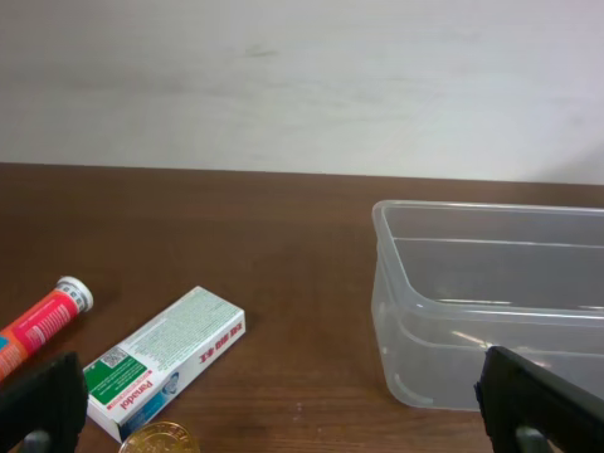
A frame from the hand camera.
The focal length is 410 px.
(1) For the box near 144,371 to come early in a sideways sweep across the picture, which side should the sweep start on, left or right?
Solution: left
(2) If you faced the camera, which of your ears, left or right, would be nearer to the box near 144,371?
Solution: right
